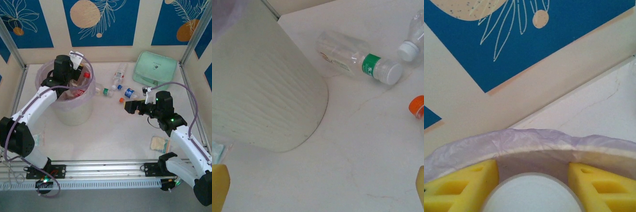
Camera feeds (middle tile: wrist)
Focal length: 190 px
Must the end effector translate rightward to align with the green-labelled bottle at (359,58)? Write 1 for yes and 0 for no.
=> 1
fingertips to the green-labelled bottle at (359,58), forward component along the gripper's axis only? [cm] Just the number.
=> 28.4
